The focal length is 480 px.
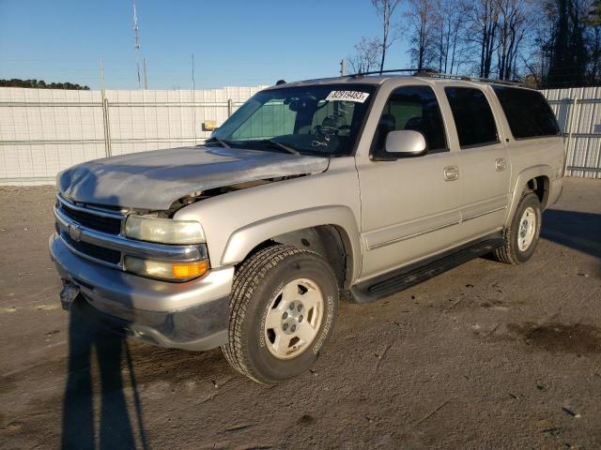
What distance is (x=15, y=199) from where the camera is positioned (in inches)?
421

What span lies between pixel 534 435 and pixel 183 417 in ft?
6.39

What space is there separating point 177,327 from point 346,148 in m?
1.76

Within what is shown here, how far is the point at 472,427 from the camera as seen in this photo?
2.67 metres

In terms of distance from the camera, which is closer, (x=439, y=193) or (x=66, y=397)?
(x=66, y=397)

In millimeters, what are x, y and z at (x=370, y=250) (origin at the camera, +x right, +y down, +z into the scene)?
(519, 192, 3584)

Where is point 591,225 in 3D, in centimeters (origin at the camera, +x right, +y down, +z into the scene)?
(469, 1, 780)

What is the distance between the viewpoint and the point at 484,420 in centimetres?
273

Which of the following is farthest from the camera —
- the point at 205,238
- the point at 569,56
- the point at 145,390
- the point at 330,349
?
the point at 569,56

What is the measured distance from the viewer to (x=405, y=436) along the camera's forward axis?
2.60 m

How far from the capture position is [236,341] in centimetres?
285

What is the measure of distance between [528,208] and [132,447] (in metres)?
4.80

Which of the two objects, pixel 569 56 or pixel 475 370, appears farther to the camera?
pixel 569 56

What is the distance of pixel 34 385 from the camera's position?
3.15 m

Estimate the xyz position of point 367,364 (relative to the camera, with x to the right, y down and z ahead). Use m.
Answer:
(0.47, 0.98, 3.39)

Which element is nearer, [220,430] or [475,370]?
[220,430]

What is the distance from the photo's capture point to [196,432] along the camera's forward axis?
267 cm

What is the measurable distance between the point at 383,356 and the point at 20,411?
2.36m

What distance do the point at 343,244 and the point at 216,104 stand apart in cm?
1096

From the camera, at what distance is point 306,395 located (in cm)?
303

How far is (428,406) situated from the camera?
2.88 metres

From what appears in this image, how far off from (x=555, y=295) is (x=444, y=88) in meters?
2.26

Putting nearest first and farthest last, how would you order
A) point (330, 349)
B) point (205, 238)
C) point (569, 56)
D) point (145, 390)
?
point (205, 238)
point (145, 390)
point (330, 349)
point (569, 56)
